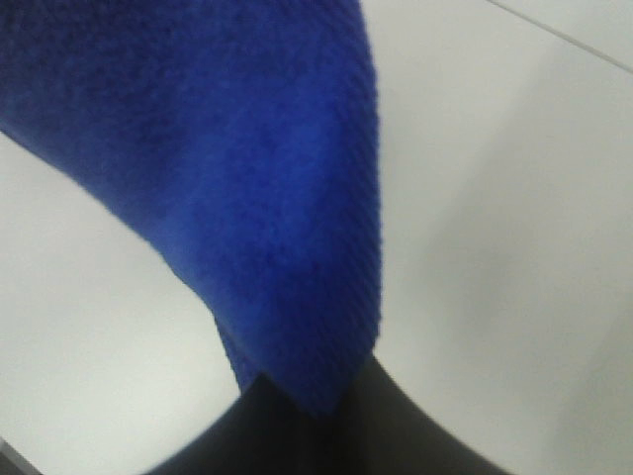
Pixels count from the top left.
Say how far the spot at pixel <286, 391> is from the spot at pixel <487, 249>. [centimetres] 37.6 cm
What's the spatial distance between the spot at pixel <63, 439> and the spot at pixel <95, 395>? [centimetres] 4.3 cm
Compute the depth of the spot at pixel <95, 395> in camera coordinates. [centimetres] 42.4 cm
